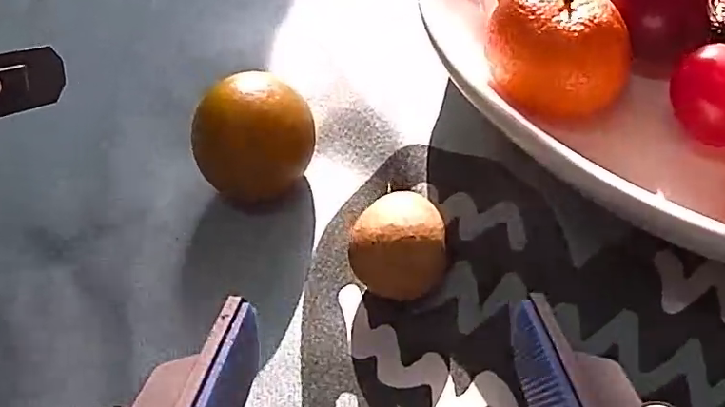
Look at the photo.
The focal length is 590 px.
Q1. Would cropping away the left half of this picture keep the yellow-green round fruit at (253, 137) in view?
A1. no

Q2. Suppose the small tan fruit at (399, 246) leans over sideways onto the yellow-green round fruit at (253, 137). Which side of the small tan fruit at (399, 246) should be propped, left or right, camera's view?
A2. left

